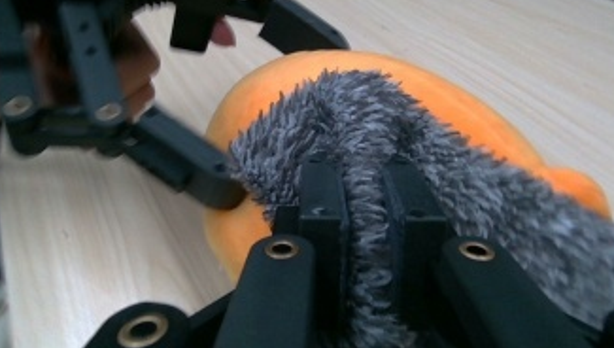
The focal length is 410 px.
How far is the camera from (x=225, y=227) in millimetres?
131

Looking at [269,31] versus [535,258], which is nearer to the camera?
[535,258]

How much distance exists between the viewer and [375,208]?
88mm

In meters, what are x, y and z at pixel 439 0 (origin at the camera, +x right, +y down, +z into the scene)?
(0.145, -0.190, 0.438)

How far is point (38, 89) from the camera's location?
127 millimetres

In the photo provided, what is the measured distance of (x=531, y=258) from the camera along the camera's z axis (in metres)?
0.092

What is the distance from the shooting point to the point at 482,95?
32.0 centimetres

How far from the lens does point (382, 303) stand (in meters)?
0.080

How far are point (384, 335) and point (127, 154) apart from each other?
0.106m

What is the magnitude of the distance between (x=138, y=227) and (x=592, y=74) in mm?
371

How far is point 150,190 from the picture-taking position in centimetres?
26.0

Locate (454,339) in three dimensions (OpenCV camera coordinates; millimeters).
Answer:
(23, 26, 65)

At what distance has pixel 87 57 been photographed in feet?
0.437

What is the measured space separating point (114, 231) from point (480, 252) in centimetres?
22.1

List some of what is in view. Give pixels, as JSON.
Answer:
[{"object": "grey sock", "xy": [441, 182]}]

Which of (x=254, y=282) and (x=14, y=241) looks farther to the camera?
(x=14, y=241)

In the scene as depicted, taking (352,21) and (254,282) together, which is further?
(352,21)

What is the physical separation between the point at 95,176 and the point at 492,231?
251 mm
